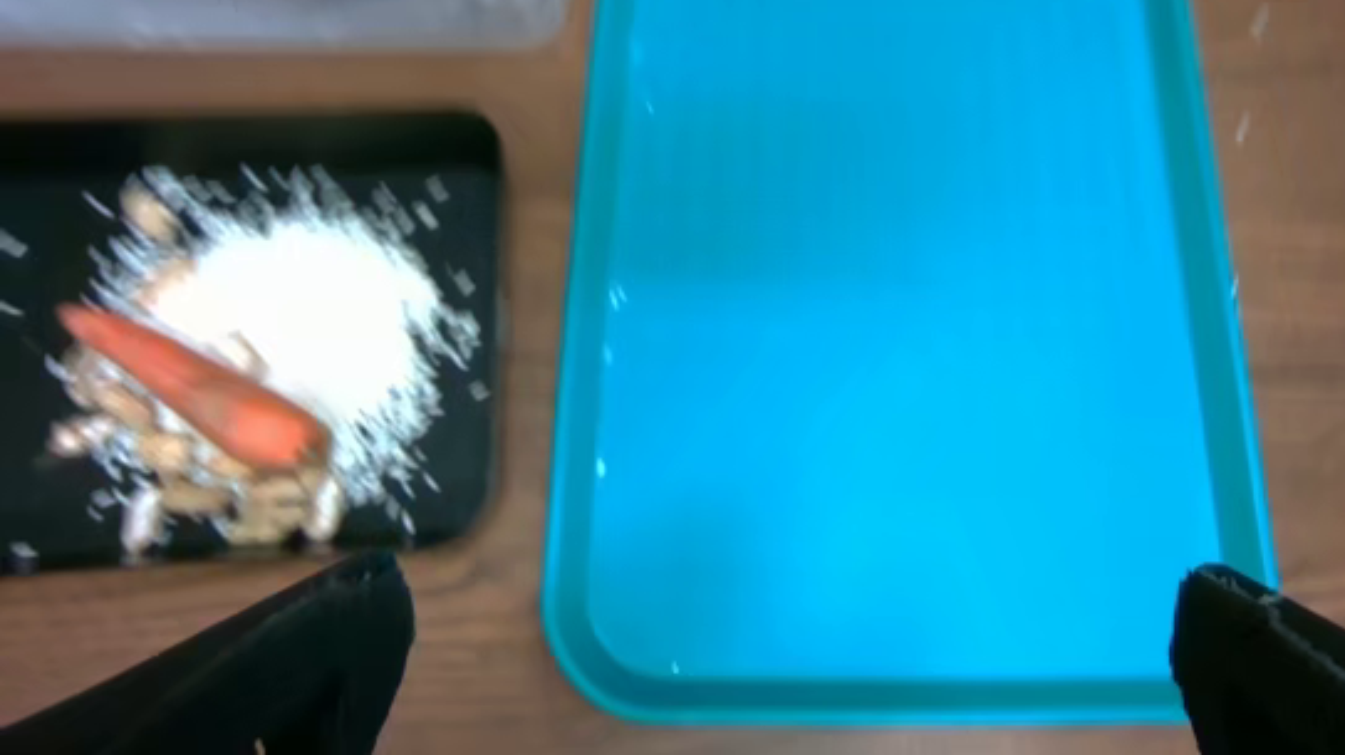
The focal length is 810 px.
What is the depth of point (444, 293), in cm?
36.0
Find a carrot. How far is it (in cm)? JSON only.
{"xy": [194, 379], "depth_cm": 30.3}
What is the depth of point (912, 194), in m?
0.392
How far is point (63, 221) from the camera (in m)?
0.358
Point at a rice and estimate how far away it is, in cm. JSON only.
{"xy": [310, 298], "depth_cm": 35.2}
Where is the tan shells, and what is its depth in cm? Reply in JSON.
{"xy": [199, 496], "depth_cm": 31.9}
